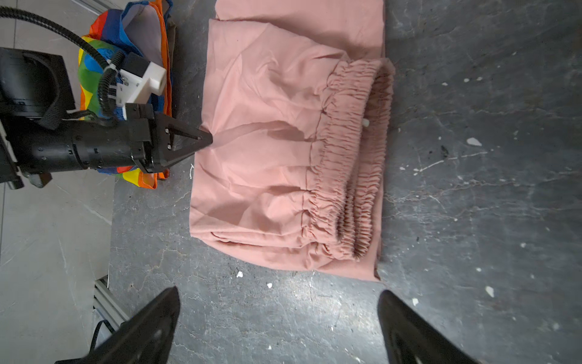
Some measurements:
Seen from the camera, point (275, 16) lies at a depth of 0.25 meters.
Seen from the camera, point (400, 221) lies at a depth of 0.18 meters.
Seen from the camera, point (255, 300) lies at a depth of 0.27 meters.
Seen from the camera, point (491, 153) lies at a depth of 0.15 meters.
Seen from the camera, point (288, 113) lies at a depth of 0.22 meters.
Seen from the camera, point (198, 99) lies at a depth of 0.36 meters.
